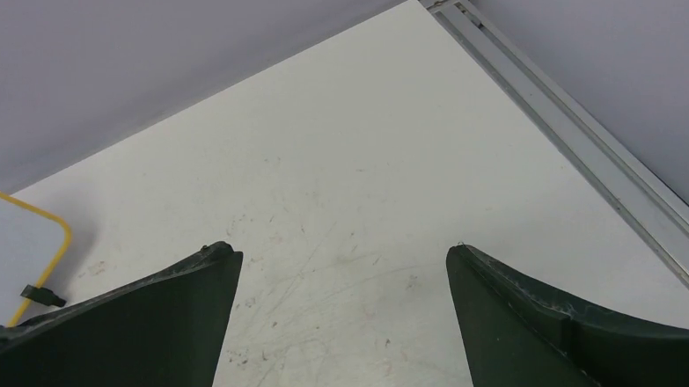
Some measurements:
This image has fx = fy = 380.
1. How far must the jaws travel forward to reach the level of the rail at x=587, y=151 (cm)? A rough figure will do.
19 centimetres.
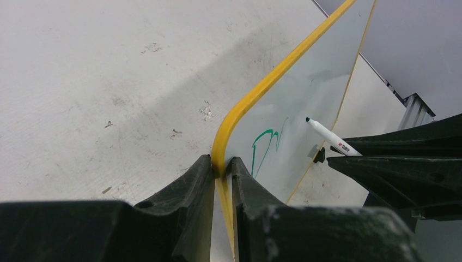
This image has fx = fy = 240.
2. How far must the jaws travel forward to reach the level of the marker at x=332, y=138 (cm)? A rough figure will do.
5 centimetres.
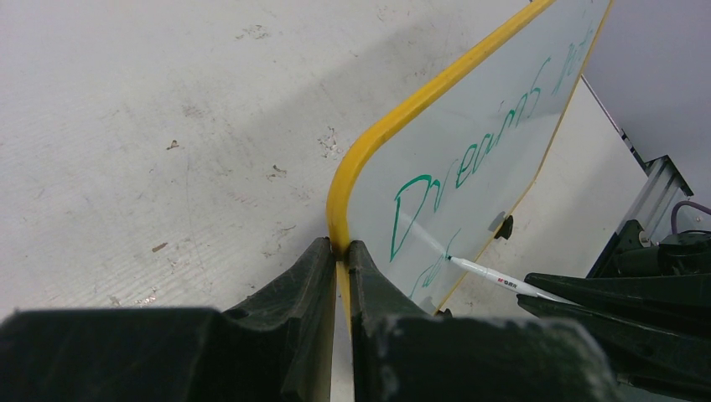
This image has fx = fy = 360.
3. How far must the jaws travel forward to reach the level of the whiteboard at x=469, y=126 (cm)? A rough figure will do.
7 centimetres.
